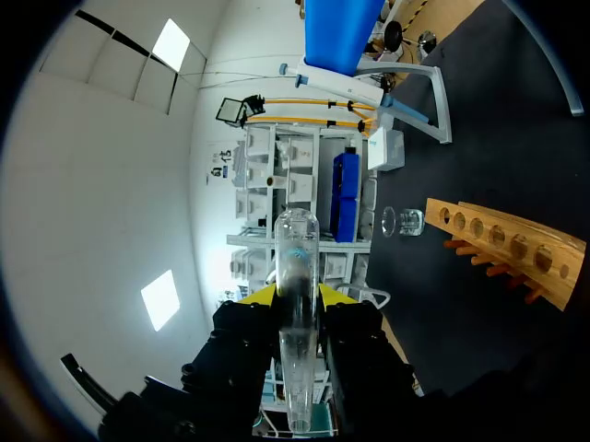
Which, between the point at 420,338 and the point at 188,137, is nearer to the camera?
the point at 420,338

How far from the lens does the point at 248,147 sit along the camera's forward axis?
1748 millimetres

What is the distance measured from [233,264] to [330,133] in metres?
1.84

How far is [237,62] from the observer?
2.04 m

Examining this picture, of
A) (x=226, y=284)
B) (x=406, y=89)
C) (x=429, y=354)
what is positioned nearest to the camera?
(x=429, y=354)

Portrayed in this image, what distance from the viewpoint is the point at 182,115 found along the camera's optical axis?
1.96 meters

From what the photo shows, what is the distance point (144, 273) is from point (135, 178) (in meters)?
1.00

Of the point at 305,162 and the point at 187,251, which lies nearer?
the point at 305,162

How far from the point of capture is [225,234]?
2.48 metres

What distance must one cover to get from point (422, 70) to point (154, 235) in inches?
95.44

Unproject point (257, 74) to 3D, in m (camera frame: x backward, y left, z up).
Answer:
(-2.082, 0.557, 1.915)

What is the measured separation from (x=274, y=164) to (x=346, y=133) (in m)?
0.91

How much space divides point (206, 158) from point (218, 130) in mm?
414

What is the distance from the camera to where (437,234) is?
308mm

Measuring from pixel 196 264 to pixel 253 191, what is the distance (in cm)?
157.0

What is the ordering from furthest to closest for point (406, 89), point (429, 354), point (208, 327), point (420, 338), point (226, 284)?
point (208, 327) > point (226, 284) > point (406, 89) > point (420, 338) > point (429, 354)

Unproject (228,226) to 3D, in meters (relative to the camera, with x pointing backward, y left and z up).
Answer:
(-2.463, 0.937, -0.139)

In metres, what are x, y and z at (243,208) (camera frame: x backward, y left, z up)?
(-1.980, 0.575, 0.073)

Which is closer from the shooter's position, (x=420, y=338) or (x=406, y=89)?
(x=420, y=338)

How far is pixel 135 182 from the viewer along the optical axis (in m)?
1.39

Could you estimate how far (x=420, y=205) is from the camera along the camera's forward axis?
1.232 ft

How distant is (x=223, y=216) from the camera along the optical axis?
2.44 meters

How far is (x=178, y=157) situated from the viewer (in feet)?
6.74
